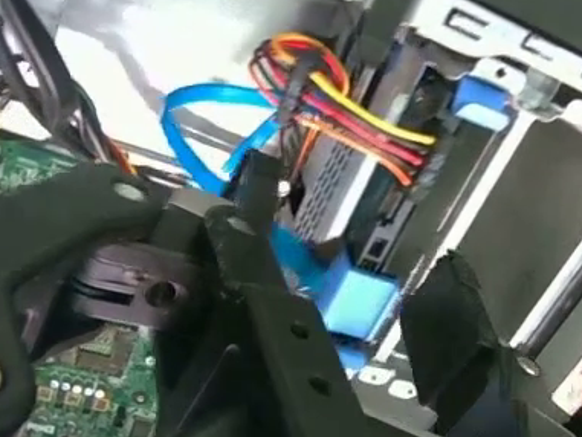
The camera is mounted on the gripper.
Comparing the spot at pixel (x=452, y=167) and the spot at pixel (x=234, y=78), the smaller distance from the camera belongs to the spot at pixel (x=452, y=167).
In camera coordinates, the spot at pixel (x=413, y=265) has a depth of 219 mm.
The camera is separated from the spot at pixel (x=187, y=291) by 103 mm.
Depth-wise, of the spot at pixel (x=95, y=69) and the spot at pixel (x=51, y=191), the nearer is the spot at pixel (x=51, y=191).
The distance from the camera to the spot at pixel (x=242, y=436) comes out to 74 mm.
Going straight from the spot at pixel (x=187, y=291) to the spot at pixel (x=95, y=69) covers 256 mm.
